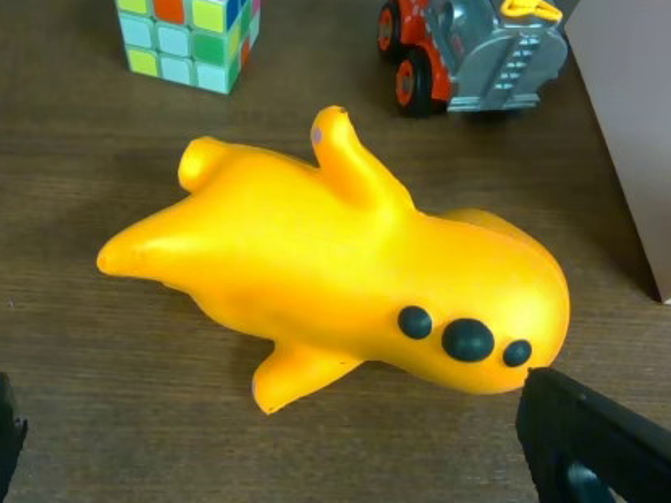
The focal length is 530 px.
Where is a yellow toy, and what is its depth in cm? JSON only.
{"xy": [299, 246], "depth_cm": 15.6}
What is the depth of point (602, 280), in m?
0.228
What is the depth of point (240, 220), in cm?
15.7
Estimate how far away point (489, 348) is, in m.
0.144
